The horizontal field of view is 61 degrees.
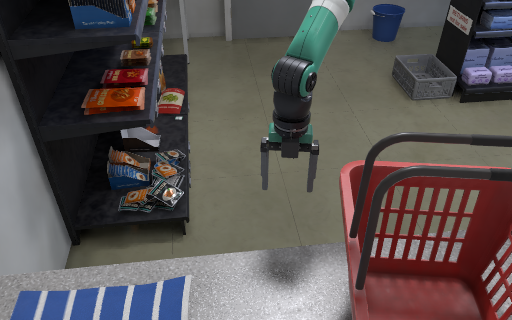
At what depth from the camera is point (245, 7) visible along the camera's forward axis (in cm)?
383.4

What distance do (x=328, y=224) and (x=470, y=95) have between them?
165.6cm

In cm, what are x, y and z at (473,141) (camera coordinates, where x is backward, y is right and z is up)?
(-44.9, 22.3, 1.9)

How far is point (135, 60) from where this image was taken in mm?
2048

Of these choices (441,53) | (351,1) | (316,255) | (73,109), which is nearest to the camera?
(351,1)

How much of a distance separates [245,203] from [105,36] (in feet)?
3.685

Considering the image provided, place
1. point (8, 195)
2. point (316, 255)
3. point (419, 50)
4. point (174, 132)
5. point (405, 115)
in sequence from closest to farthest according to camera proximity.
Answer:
1. point (316, 255)
2. point (8, 195)
3. point (174, 132)
4. point (405, 115)
5. point (419, 50)

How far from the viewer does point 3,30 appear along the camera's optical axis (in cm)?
142.8

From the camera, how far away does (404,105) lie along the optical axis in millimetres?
3080

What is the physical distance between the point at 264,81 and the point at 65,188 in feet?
6.001

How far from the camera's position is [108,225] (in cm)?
200.7

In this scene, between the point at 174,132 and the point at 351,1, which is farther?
the point at 174,132

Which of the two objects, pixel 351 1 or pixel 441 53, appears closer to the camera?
pixel 351 1

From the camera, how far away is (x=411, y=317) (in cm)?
73.7

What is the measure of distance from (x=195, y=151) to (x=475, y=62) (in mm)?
2098

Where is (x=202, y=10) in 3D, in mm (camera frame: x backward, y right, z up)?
(-3907, -476, 1330)

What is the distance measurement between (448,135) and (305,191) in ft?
6.298

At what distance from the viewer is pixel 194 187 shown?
2.383 metres

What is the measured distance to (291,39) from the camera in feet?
13.161

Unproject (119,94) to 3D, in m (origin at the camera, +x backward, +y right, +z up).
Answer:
(-1.756, -0.546, 0.262)

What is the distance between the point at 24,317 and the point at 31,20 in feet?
4.027

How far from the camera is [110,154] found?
2244 millimetres

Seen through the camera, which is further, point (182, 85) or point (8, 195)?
point (182, 85)
